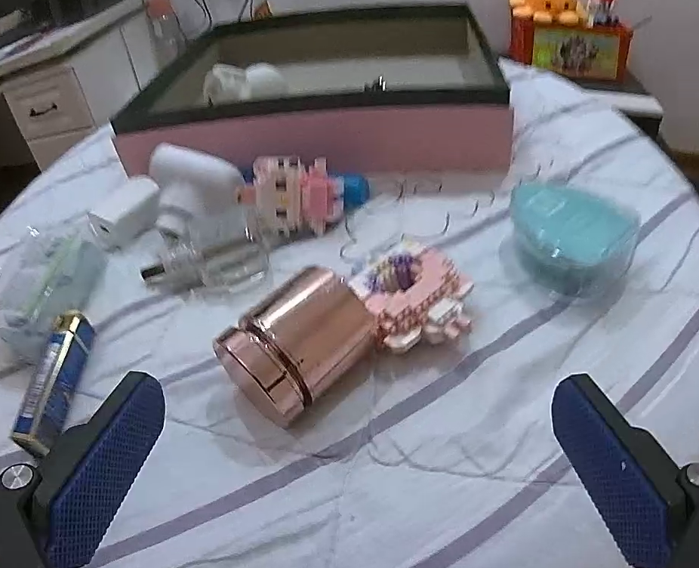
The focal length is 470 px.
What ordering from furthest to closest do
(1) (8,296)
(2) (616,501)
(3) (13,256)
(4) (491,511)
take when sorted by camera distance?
(3) (13,256)
(1) (8,296)
(4) (491,511)
(2) (616,501)

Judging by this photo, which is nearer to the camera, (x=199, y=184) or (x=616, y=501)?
(x=616, y=501)

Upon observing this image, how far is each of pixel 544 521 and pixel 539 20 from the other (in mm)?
1200

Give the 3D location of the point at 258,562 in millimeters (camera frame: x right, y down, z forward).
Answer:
(-33, 101, 145)

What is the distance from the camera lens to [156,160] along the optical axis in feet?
0.85

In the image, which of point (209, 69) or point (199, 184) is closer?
point (199, 184)

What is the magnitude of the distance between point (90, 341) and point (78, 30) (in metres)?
1.10

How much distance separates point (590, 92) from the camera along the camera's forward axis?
102.2 cm

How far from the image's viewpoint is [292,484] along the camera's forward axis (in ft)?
0.55

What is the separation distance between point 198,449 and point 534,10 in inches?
49.13

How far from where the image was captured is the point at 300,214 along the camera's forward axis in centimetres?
26.3

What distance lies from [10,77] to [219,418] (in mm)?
1305

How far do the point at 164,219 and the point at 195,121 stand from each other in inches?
3.09

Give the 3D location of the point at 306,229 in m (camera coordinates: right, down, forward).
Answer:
(-0.026, -0.032, 0.272)

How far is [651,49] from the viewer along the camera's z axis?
1.14 meters

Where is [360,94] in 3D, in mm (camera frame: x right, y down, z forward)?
(6, -114, 267)

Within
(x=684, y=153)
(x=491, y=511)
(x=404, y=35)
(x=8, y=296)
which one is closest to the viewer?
(x=491, y=511)

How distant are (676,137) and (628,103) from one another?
23.76 inches

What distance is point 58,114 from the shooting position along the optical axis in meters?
1.02

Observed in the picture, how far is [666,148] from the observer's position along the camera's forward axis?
3.412ft

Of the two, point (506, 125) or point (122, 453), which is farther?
point (506, 125)

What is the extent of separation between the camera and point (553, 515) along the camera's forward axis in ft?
0.47

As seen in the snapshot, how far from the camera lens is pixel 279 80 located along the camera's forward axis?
0.35 meters
